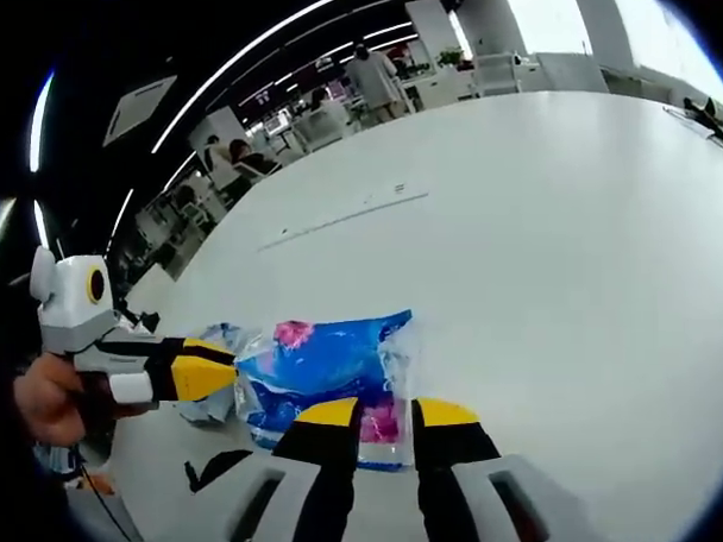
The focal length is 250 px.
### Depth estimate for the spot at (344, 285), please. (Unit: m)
0.237

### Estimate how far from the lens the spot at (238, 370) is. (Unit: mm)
170

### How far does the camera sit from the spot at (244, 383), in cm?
16.9

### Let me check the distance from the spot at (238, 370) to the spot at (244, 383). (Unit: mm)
11

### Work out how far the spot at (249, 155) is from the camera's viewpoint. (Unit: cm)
224.1

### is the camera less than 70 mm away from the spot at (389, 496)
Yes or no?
no

